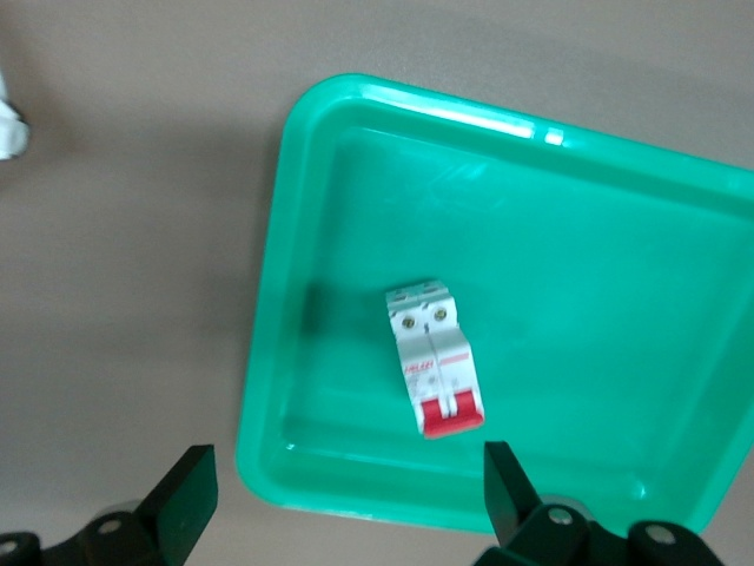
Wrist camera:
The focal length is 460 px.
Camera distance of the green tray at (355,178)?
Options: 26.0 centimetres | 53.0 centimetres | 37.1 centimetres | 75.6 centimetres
26.0 centimetres
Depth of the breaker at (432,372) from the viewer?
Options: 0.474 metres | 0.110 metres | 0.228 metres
0.228 metres
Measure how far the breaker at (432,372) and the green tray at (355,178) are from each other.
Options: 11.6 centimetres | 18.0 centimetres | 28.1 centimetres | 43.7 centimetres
11.6 centimetres
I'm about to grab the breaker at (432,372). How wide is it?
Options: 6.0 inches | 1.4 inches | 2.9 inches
1.4 inches
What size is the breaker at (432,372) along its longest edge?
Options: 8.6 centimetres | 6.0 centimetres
8.6 centimetres
